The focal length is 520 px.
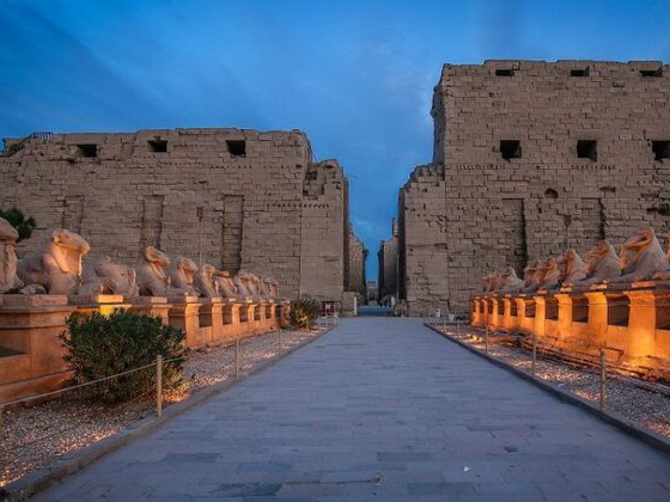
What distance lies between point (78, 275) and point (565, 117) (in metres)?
24.6

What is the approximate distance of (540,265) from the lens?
471 inches

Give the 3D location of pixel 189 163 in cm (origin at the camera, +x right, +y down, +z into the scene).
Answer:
(-732, -448, 2701)

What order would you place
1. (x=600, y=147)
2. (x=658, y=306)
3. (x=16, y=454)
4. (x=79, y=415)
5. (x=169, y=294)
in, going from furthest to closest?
(x=600, y=147) → (x=169, y=294) → (x=658, y=306) → (x=79, y=415) → (x=16, y=454)

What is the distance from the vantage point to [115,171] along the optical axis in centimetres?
2753

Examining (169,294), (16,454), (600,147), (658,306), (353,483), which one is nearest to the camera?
(353,483)

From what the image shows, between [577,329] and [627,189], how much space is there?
20.0m

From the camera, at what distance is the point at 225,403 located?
18.4ft

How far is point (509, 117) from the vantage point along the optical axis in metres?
25.4

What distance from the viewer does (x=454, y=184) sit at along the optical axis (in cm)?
2511

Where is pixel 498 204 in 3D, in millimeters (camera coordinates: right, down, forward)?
(8071, -2275, 24906)

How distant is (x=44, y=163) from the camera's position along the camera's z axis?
28081 millimetres

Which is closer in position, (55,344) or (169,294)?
(55,344)

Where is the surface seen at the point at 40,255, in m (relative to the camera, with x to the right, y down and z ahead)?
(-3.67, 0.05, 6.82)

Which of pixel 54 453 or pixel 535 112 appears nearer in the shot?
pixel 54 453

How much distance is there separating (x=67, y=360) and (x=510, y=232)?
22.4 meters

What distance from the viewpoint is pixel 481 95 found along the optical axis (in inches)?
1006

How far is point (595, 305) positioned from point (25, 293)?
25.0ft

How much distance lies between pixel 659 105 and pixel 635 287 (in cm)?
2381

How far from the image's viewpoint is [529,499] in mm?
2866

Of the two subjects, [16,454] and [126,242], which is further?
[126,242]

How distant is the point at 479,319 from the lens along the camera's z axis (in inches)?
668

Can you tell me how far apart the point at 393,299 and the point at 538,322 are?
17.9 m
